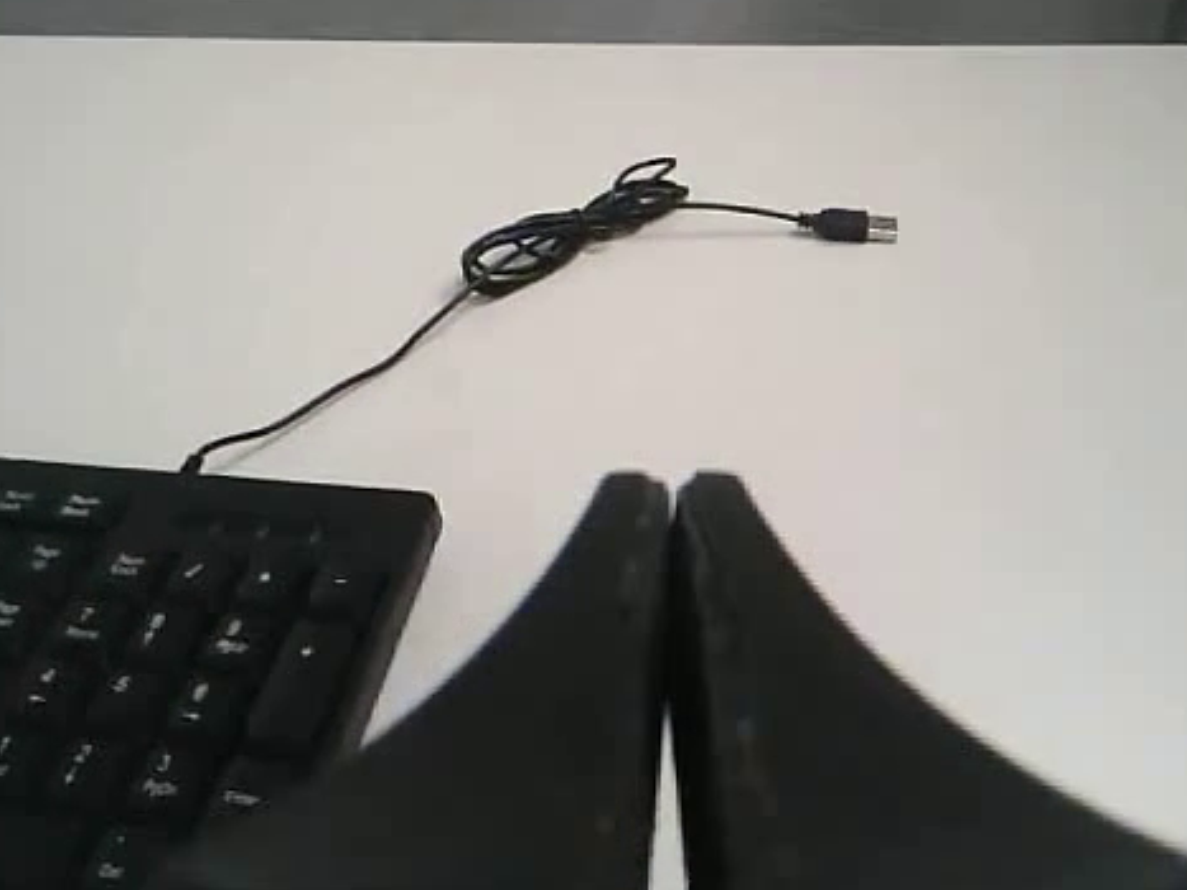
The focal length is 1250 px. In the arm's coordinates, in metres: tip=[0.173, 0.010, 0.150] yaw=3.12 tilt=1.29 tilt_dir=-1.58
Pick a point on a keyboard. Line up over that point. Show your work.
Keyboard: pixel (97, 659)
Going straight down, the gripper lands: below the image
Offset right in the image ~ -0.132 m
Offset up in the image ~ 0.107 m
Image right, in the arm's axes = (cos(yaw), sin(yaw)) = (cos(3.12), sin(3.12)) = (-1.000, 0.022)
Image up, in the arm's axes = (-sin(yaw), cos(yaw)) = (-0.022, -1.000)
Move = offset right * image right + offset up * image up = -0.132 * (-1.000, 0.022) + 0.107 * (-0.022, -1.000) = (0.130, -0.110) m
Target = tip + move = (0.173, 0.010) + (0.130, -0.110) = (0.303, -0.100) m
Length of the move = sqrt(0.130**2 + (-0.110)**2) = 0.170 m
Lined up already (within 0.02 m)? 0.170 >= 0.02, so no
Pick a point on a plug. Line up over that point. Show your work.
Plug: pixel (850, 227)
Going straight down, the gripper lands: below the image
Offset right in the image ~ 0.072 m
Offset up in the image ~ 0.322 m
Image right, in the arm's axes = (cos(yaw), sin(yaw)) = (cos(3.12), sin(3.12)) = (-1.000, 0.022)
Image up, in the arm's axes = (-sin(yaw), cos(yaw)) = (-0.022, -1.000)
Move = offset right * image right + offset up * image up = 0.072 * (-1.000, 0.022) + 0.322 * (-0.022, -1.000) = (-0.079, -0.320) m
Target = tip + move = (0.173, 0.010) + (-0.079, -0.320) = (0.094, -0.310) m
Length of the move = sqrt((-0.079)**2 + (-0.320)**2) = 0.330 m
Lined up already (within 0.02 m)? 0.330 >= 0.02, so no
